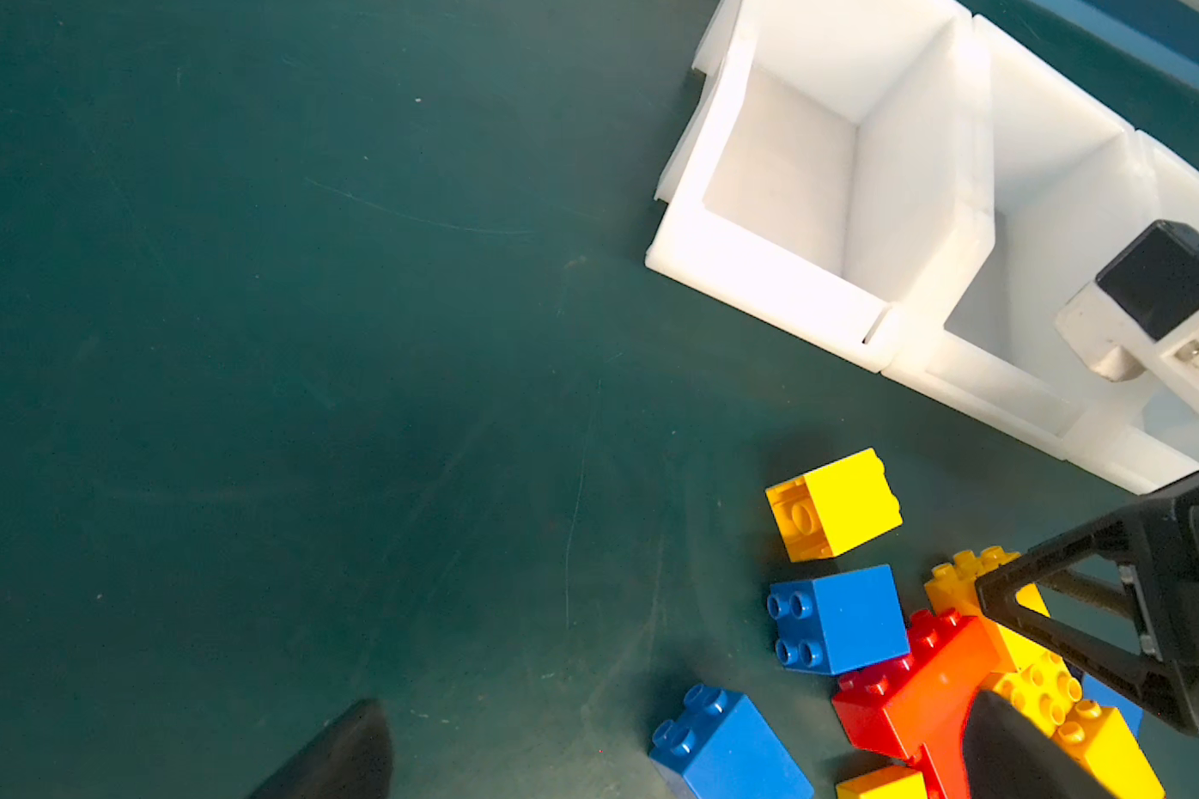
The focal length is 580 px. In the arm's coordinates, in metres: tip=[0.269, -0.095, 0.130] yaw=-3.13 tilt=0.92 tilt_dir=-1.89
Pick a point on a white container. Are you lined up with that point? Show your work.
White container: at (761, 284)
Spot straight below the gripper: (544, 641)
Error right in the image ≈ 0.078 m
Error up in the image ≈ 0.130 m
Image right, in the arm's axes = (cos(yaw), sin(yaw)) = (cos(-3.13), sin(-3.13)) = (-1.000, -0.012)
Image up, in the arm's axes = (-sin(yaw), cos(yaw)) = (0.012, -1.000)
Move = error right × image right + error up × image up = 0.078 × (-1.000, -0.012) + 0.130 × (0.012, -1.000) = (-0.076, -0.131) m
New position = tip + move = (0.269, -0.095) + (-0.076, -0.131) = (0.193, -0.226) m
Length of the move = √((-0.076)² + (-0.131)²) = 0.151 m
Lined up (within 0.02 m)? 0.151 ≥ 0.02, so no
